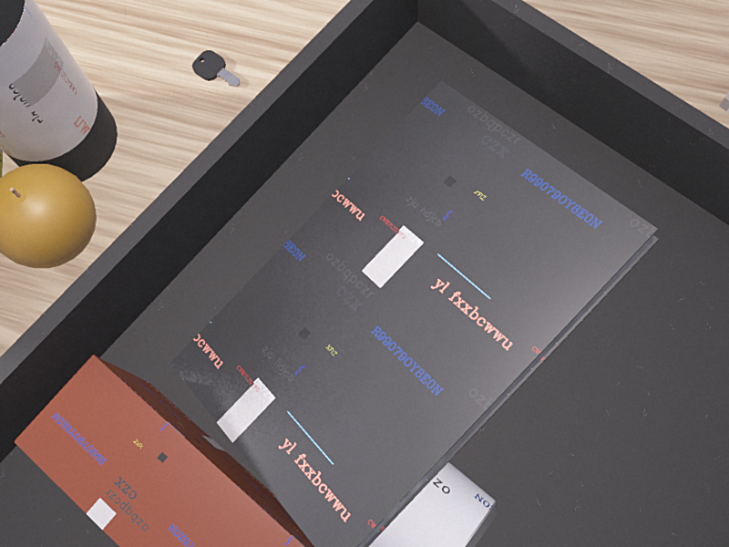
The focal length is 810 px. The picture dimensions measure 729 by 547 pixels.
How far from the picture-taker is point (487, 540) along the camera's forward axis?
48.2 cm

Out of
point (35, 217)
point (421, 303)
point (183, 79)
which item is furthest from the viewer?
point (183, 79)

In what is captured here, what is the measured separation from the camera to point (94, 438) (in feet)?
1.392

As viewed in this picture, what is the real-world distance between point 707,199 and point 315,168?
0.871ft

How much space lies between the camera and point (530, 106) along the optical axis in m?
0.579

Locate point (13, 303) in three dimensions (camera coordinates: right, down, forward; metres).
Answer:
(-0.242, 0.020, 0.554)

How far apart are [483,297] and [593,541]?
0.581ft

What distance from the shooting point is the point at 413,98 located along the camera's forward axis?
58.6 cm

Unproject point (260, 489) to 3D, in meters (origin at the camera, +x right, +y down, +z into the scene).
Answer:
(-0.061, 0.125, 0.468)

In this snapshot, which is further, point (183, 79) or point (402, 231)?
point (183, 79)

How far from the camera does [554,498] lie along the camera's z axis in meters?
0.488

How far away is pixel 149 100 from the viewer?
60.2 centimetres

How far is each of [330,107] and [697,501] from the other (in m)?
0.354

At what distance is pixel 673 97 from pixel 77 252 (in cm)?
39.5

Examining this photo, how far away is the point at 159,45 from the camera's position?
0.618 m

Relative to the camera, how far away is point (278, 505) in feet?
1.526

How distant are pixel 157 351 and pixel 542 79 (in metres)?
0.320

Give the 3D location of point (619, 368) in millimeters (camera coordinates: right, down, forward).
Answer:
(162, 60, 512)

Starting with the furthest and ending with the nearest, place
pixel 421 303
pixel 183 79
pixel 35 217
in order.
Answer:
1. pixel 183 79
2. pixel 35 217
3. pixel 421 303

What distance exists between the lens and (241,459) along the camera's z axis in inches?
19.96

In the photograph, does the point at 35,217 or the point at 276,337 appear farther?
the point at 35,217

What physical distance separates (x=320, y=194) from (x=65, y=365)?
0.202 m

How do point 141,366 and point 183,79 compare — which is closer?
point 141,366
